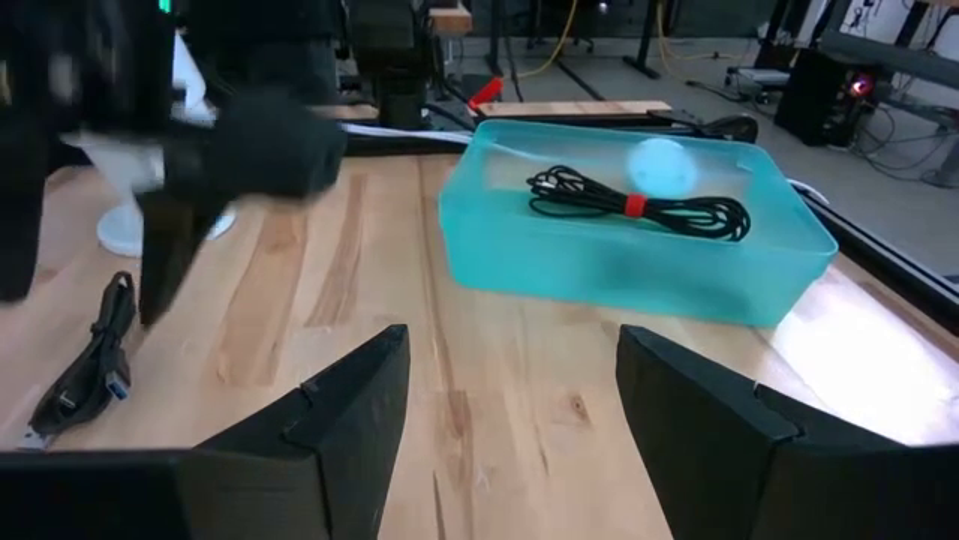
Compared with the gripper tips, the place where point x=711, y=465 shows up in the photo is lower.
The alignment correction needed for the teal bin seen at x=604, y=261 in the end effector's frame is 2.8 inches to the right and 2.0 inches down.
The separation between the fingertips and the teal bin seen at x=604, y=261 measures 8.6 inches.
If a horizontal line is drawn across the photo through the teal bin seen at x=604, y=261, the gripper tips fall below it.
